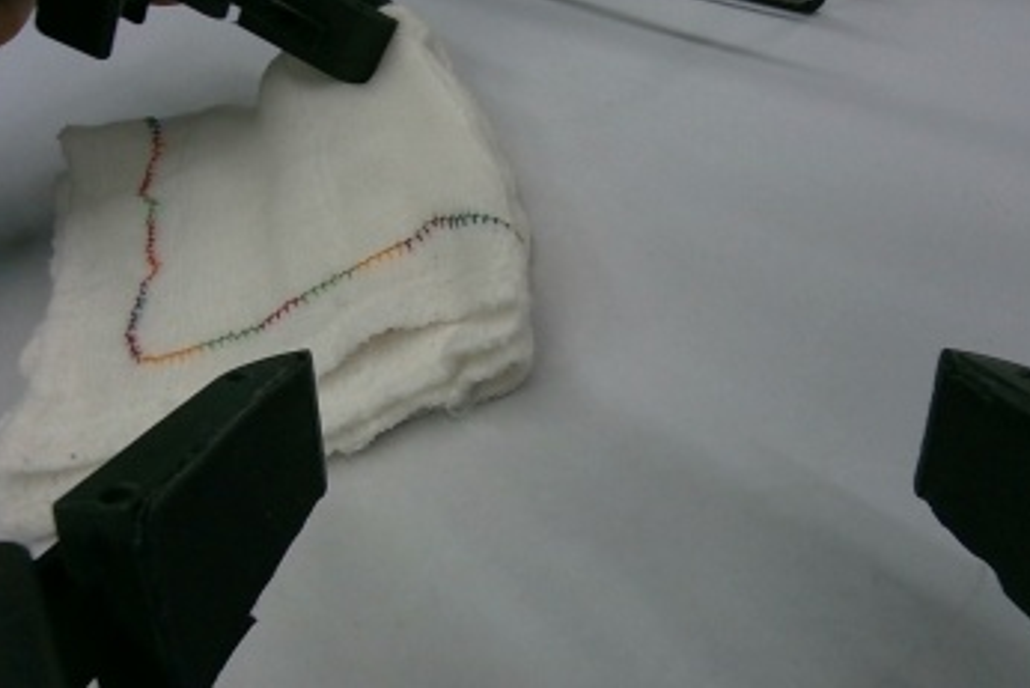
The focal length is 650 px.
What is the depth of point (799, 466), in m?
0.129
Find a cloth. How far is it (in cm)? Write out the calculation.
Position in the image: (293, 221)
Opposite edges: (21, 360), (511, 177)
Size in pixels = √((511 - 21)² + (360 - 177)²) = 523 px
Physical size ≈ 14.0 cm
Depth = focal length × physical size / size in pixels = 650 × 14.0 / 523 = 17.4 cm
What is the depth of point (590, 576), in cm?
12.5
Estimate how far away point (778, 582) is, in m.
0.118
